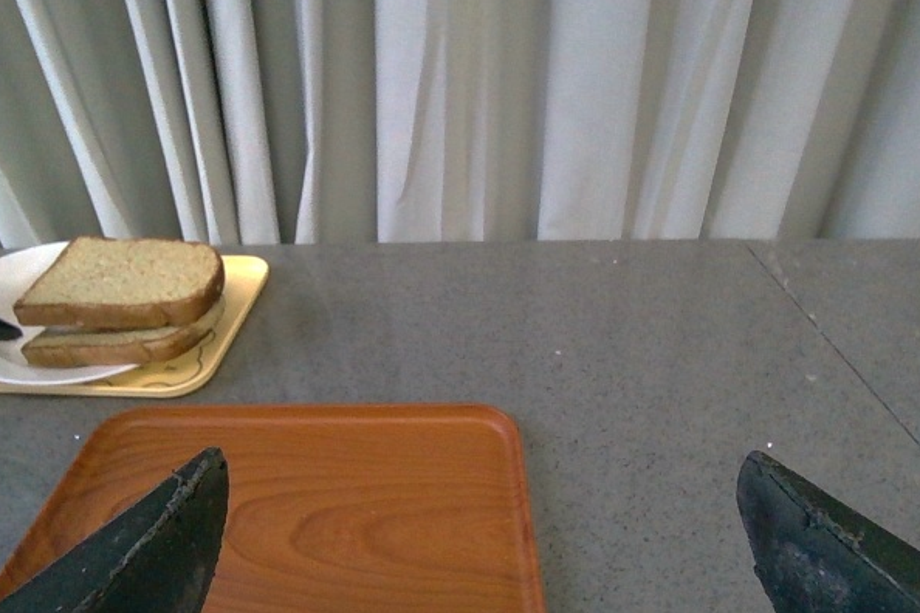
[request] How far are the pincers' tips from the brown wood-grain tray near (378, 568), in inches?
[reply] Close to 11.1 inches.
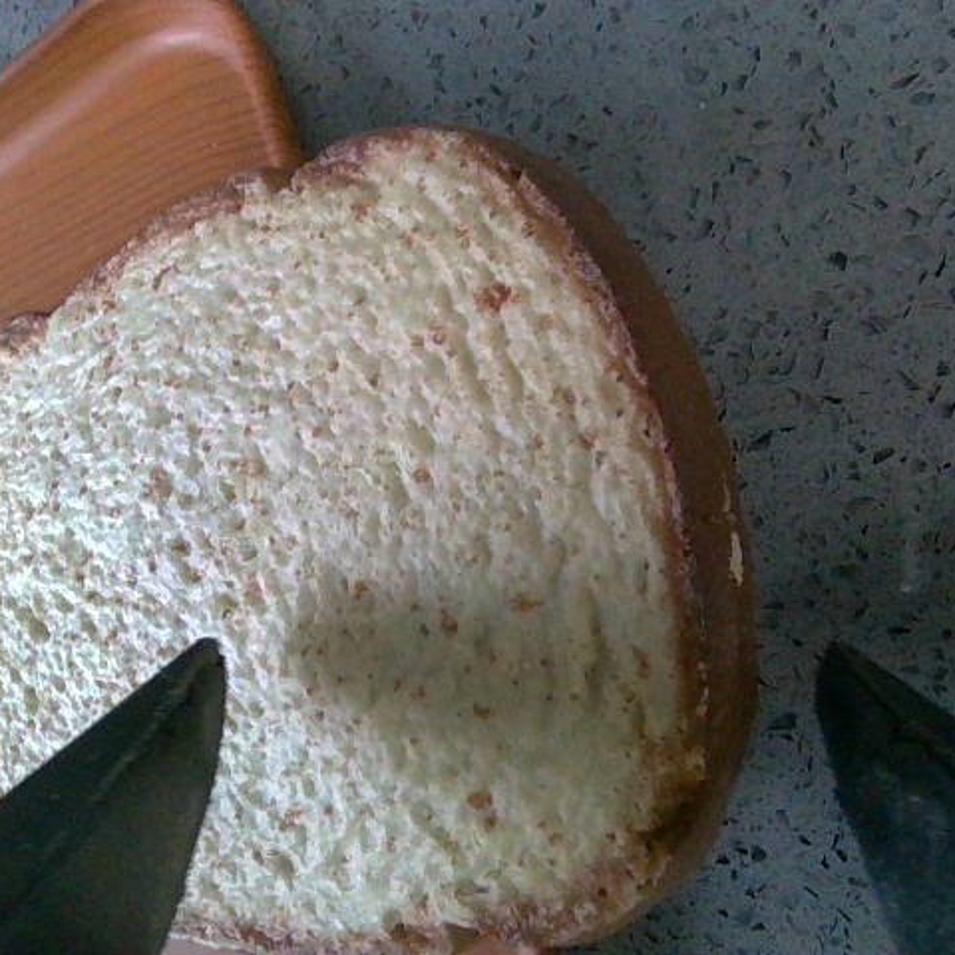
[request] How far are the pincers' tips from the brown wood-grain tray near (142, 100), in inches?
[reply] Close to 5.5 inches.
